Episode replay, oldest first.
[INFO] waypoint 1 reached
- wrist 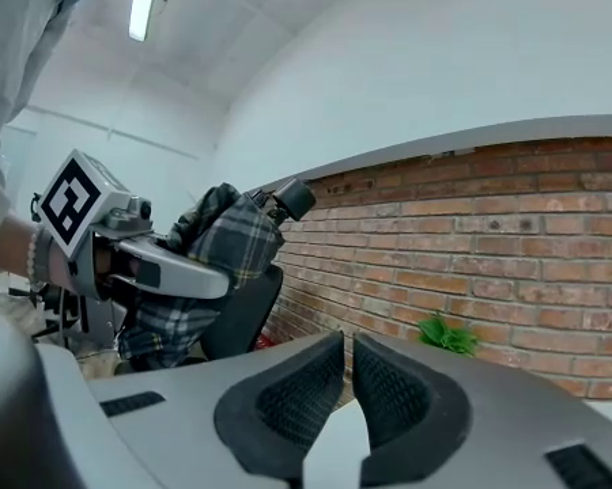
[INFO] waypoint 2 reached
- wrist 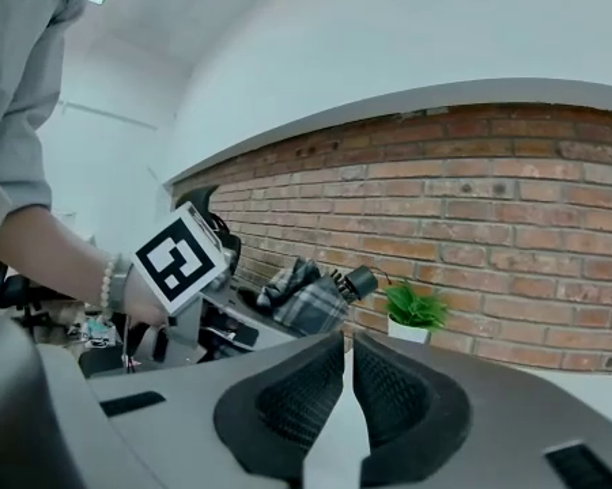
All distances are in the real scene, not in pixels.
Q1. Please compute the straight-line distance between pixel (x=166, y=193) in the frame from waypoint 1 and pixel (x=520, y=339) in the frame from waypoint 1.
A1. ~3.473 m.

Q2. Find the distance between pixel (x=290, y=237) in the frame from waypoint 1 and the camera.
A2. ~1.241 m.

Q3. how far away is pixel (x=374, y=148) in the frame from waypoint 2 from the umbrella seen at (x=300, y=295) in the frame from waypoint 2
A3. ~0.582 m.

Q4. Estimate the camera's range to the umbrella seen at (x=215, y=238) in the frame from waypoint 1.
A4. ~0.185 m.

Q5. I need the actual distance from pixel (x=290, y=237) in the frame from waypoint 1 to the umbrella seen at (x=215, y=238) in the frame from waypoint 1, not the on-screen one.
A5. ~1.056 m.

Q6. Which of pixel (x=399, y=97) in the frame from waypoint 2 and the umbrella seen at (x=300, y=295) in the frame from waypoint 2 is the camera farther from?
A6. Pixel (x=399, y=97) in the frame from waypoint 2.

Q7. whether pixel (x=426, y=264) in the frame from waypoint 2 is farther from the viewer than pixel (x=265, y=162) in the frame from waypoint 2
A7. No.

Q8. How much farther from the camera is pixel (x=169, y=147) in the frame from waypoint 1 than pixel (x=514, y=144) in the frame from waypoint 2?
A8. 2.186 m.

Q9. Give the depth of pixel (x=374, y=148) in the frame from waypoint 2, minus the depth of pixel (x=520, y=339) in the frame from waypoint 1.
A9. 0.277 m.

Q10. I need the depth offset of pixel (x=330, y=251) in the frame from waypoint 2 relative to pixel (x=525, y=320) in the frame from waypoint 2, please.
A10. ~0.425 m.

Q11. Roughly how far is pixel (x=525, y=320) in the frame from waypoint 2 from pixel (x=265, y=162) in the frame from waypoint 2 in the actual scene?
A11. ~1.228 m.

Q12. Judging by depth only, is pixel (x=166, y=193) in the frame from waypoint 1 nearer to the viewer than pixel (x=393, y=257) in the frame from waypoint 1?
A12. No.

